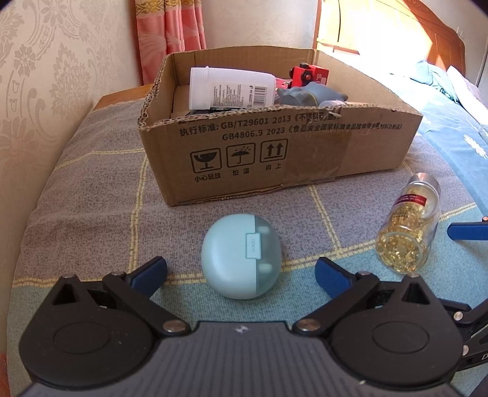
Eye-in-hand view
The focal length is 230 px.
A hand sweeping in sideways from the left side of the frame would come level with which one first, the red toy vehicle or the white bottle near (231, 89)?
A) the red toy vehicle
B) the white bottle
B) the white bottle
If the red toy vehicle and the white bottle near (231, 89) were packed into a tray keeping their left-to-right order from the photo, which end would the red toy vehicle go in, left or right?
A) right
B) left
A) right
